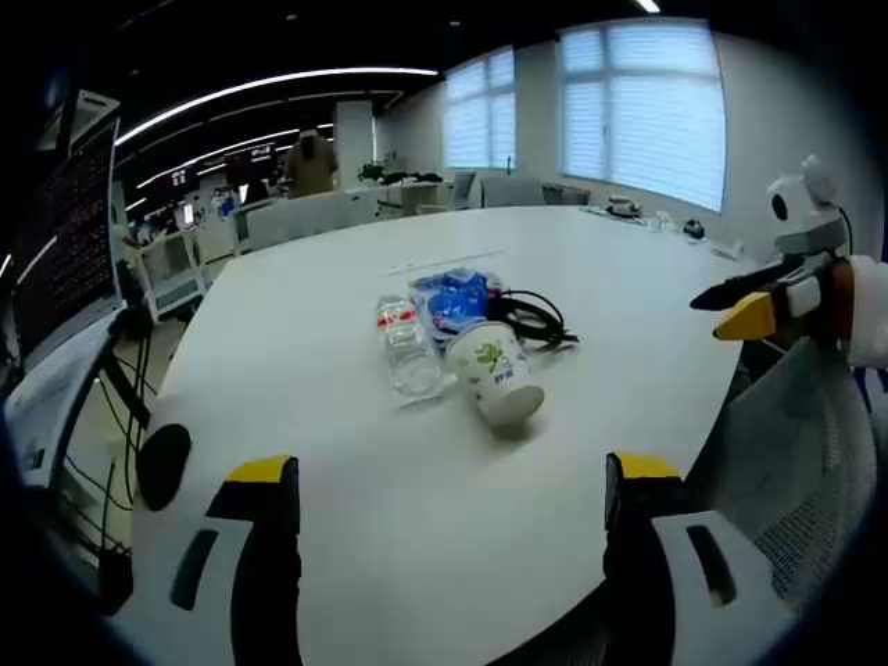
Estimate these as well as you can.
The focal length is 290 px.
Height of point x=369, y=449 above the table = 0.0 centimetres
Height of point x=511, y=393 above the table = 4.5 centimetres
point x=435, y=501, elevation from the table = 0.0 centimetres
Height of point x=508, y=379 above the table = 5.1 centimetres
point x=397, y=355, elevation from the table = 2.5 centimetres
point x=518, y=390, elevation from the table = 4.8 centimetres
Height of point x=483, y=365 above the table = 5.2 centimetres
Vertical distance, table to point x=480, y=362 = 5.2 centimetres
